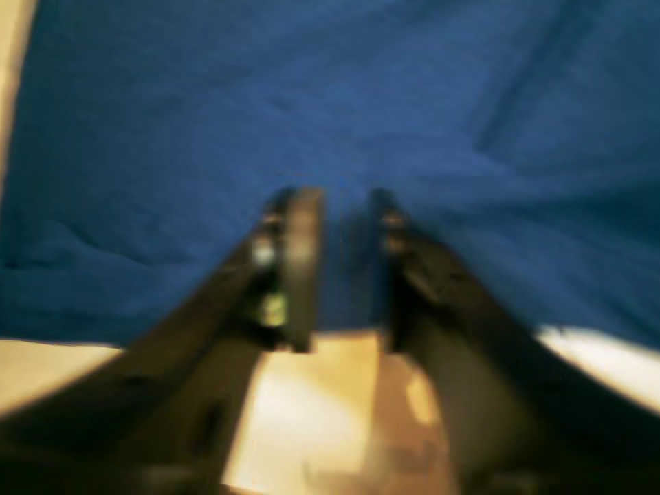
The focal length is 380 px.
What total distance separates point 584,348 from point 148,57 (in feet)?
1.247

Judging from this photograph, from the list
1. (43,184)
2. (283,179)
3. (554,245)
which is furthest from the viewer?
(43,184)

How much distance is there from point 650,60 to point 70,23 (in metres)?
0.491

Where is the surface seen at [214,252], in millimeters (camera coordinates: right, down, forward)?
(-82, 4, 269)

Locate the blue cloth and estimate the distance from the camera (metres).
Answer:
[520, 137], 0.193 metres

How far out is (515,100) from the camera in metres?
0.196

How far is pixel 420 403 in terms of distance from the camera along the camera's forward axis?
20.4 centimetres

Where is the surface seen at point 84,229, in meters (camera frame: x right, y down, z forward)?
(-0.217, -0.016, 0.340)

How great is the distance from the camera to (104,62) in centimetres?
35.4

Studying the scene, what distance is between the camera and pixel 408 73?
22.4 cm

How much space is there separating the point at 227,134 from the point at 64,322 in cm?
22.2

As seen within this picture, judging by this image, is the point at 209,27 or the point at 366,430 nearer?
the point at 366,430

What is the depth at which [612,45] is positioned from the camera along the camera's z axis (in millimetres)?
179

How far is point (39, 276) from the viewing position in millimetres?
356

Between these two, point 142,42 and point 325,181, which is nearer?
point 325,181

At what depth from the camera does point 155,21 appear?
32.8 cm

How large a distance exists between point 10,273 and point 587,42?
0.501 meters

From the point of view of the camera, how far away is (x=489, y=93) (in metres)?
0.202
